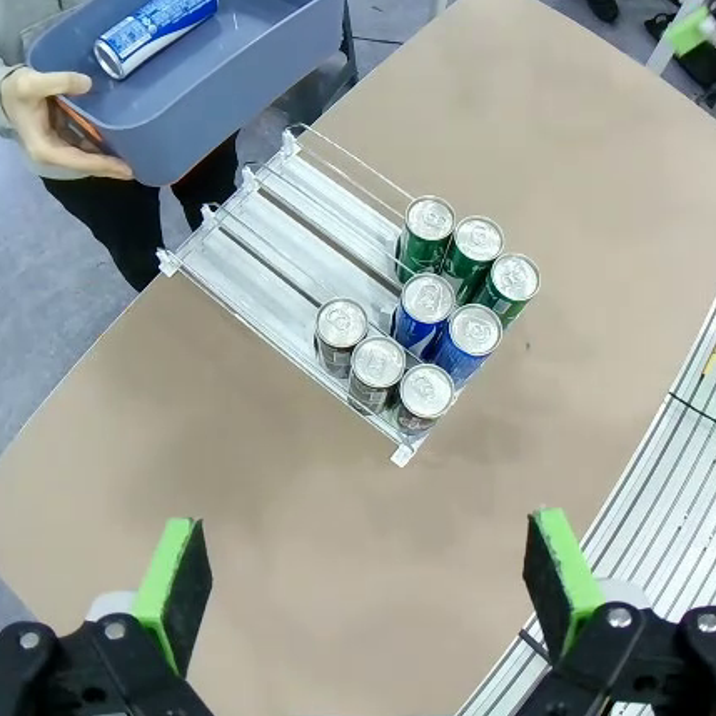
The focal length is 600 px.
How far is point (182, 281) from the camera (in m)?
0.709
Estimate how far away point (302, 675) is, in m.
0.577
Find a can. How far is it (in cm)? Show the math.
Pixel: (424, 326)
Edge pixels: (401, 297), (442, 325)
Apparent size = √((442 - 401)² + (325 - 297)²) = 50 px
True size ≈ 4.7 cm
Distance from the camera = focal length × true size / apparent size = 600 × 4.7 / 50 = 56.4 cm
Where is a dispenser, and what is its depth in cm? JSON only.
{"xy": [274, 226], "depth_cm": 73.3}
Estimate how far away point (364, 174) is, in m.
0.770
